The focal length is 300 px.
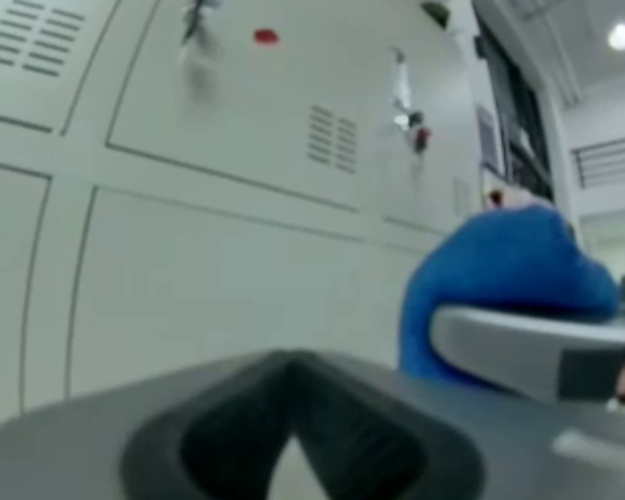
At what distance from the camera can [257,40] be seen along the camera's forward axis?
24.7cm

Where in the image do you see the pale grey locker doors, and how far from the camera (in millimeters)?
[208,273], 222 millimeters

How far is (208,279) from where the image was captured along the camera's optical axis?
8.73 inches

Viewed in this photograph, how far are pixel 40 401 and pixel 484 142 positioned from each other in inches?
72.88

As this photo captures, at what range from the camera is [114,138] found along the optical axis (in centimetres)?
17.8

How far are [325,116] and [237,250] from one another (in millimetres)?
170

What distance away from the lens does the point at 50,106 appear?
14.9 cm

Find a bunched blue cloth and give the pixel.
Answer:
(504, 285)

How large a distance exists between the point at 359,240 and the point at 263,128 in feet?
0.496

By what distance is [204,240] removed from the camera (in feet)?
0.721

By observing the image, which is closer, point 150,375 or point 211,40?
point 150,375

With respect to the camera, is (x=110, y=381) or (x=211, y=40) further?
(x=211, y=40)

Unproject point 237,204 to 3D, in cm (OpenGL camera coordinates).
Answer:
(-6.1, 3.7, -23.7)

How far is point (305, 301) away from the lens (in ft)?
0.905

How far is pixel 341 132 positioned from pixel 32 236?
0.293 m

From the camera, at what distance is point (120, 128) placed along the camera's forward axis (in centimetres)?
18.0

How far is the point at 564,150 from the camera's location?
349.1cm

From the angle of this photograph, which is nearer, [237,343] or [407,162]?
[237,343]

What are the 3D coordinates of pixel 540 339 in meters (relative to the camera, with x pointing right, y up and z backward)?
(0.074, -0.031, -0.086)
